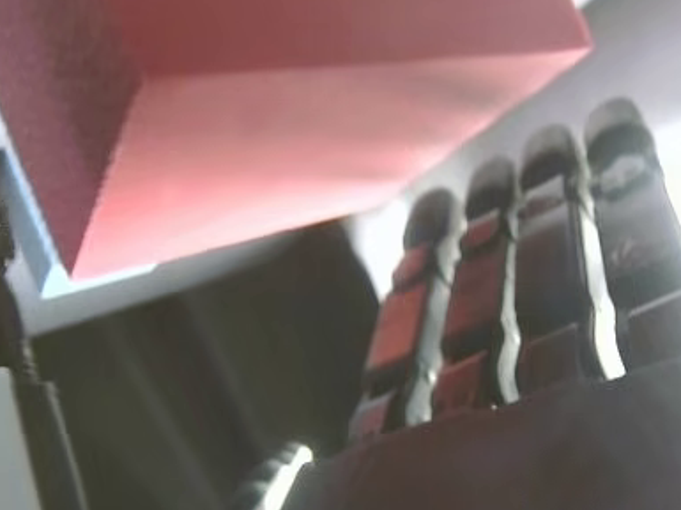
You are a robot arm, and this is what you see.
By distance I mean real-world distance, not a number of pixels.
distance the spot at (153, 466) and the spot at (275, 289)
Roughly is fine.
Answer:
27 centimeters.
I'd like the distance from the camera to the spot at (308, 264). Roughly is fine.
Answer:
84 centimeters.
Are the camera and the spot at (347, 298) separated by more than 200 centimeters?
Answer:
Nope.
Estimate how far from the lens the spot at (168, 473) is. Roughly is fine.
Answer:
76 centimeters.
Depth reading at the spot at (153, 466)? Roughly is fine.
Answer:
75 centimeters.
